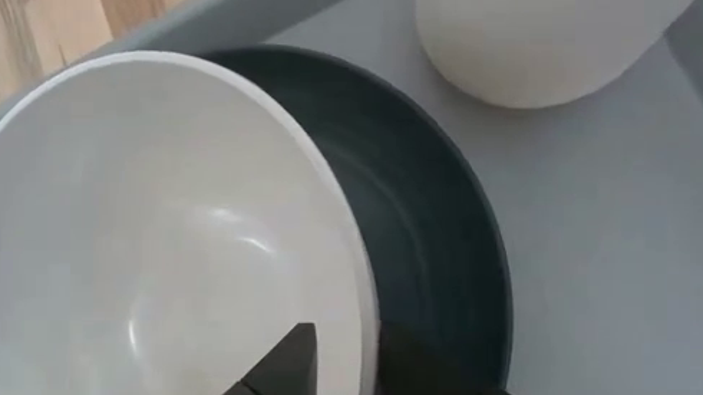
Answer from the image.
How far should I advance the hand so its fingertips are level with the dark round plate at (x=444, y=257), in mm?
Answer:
58 millimeters
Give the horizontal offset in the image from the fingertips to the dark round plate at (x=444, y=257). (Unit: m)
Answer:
Right: 0.039 meters
